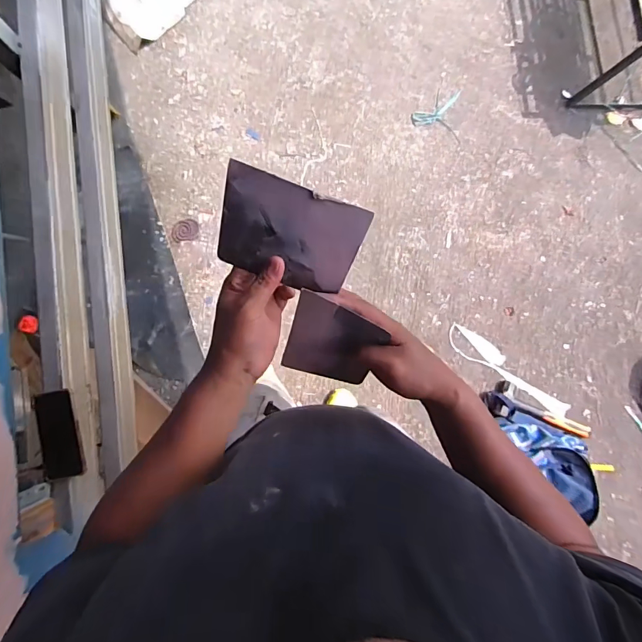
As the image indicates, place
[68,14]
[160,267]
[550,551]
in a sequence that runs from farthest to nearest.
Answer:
[160,267] > [68,14] > [550,551]

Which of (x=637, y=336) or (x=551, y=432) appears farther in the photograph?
(x=637, y=336)

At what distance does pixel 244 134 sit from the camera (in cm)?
167.2

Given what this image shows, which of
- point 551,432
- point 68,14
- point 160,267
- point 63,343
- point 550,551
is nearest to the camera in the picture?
point 550,551

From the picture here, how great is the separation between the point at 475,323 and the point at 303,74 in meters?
1.200

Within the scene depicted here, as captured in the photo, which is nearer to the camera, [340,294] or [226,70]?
[340,294]

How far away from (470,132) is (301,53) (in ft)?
2.485

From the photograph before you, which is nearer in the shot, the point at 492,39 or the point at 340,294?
the point at 340,294

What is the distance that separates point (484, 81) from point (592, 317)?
3.494 feet

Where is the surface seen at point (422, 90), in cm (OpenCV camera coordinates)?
(41.1, -93.4, 169.7)

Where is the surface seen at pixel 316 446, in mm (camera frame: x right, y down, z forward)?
(-5, 123, 412)

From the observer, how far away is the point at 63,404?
805mm

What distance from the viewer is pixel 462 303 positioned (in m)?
1.628

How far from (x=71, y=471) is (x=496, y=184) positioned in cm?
170.6

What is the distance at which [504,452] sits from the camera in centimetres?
44.0

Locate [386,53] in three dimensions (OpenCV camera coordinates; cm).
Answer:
(26.6, -108.7, 169.8)

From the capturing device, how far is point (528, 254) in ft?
5.448

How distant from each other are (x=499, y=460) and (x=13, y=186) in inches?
49.88

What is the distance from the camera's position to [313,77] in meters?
1.673

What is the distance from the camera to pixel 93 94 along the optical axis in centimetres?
110.8

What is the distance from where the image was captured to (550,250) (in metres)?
1.700

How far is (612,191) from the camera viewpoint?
1.757 metres

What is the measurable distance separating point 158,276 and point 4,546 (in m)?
1.123
